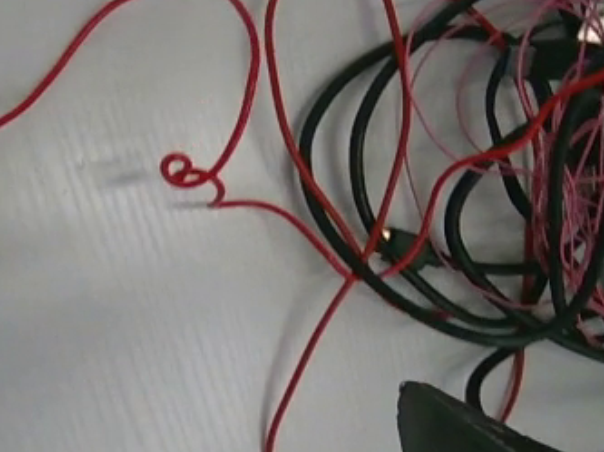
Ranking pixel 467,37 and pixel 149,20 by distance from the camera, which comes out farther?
pixel 467,37
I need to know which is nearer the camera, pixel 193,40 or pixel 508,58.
pixel 193,40
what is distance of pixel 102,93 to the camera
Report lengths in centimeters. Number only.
26.3
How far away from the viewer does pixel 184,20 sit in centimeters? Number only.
27.6
